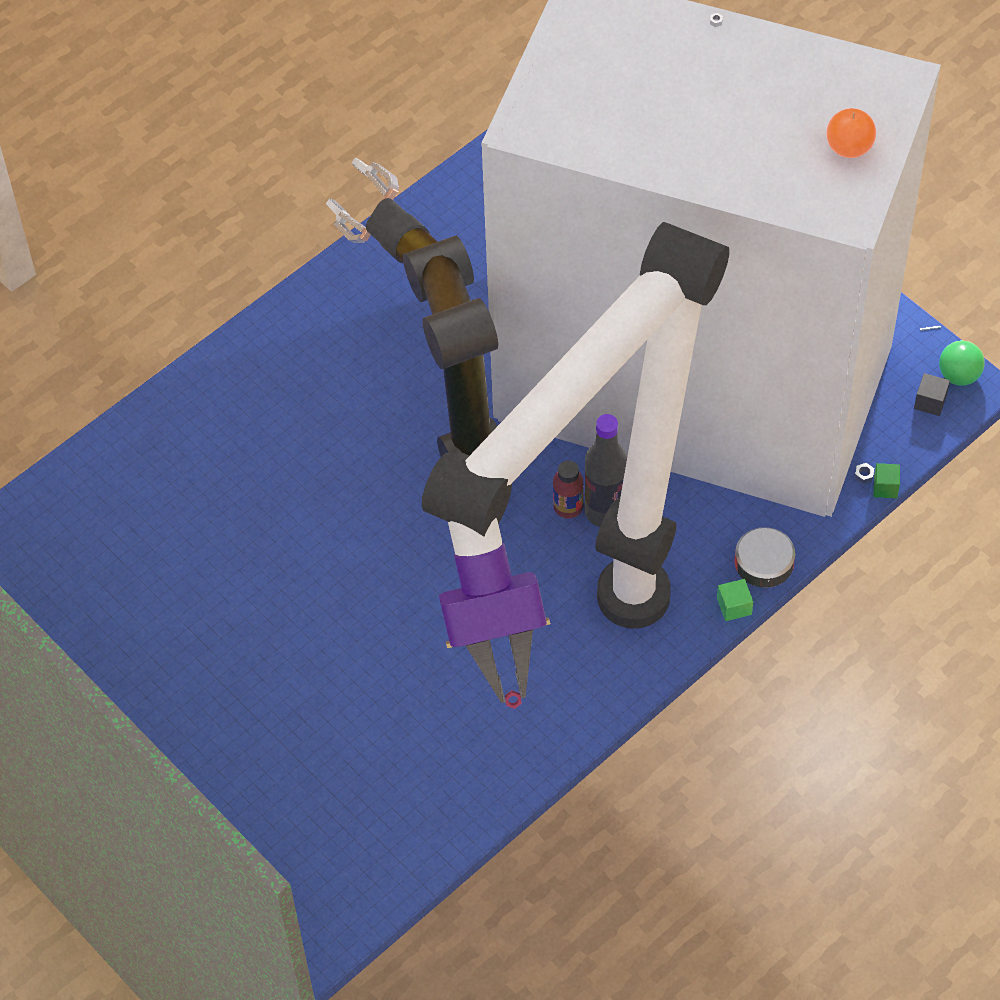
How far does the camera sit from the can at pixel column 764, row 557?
3.89 m.
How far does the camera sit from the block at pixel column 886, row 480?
3.95 m.
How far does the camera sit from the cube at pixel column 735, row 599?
3.85 m.
